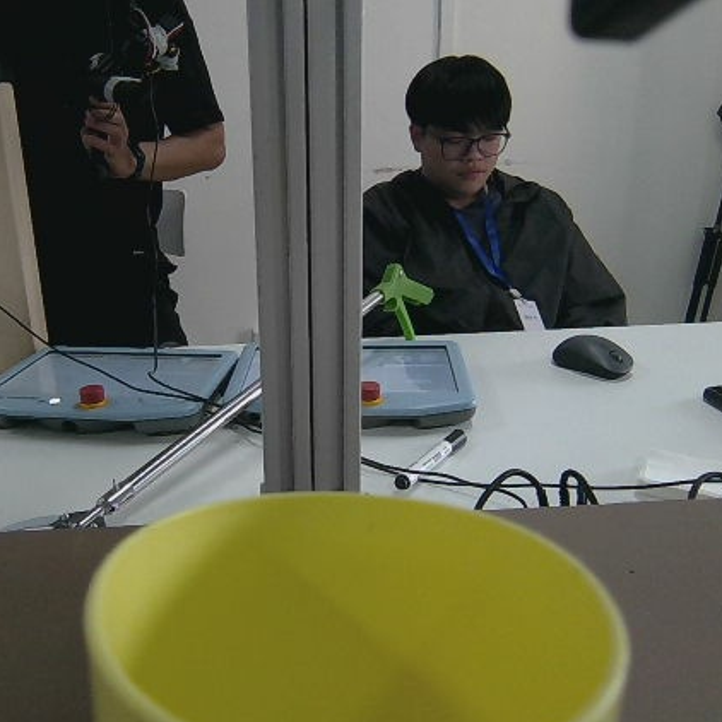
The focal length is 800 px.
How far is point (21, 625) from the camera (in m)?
0.452
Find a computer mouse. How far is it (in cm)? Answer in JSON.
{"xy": [592, 355], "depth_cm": 107.3}
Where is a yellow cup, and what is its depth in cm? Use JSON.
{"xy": [325, 628], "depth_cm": 13.7}
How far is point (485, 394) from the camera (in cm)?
101.6
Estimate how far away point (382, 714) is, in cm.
13.3
